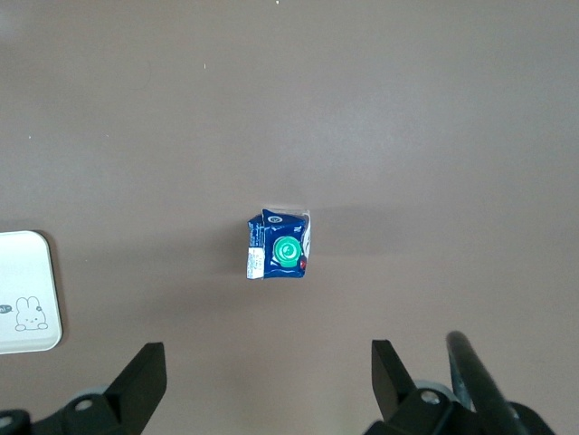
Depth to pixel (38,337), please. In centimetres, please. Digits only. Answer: 63.3
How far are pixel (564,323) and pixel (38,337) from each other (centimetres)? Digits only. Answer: 95.1
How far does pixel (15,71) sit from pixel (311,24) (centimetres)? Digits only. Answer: 50.6
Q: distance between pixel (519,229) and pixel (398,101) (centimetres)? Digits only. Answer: 30.8
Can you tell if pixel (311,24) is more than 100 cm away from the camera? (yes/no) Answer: no
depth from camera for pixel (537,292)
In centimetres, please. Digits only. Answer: 61.6
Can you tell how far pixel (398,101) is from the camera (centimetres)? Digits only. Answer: 58.4
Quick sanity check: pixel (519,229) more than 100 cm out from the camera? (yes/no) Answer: no
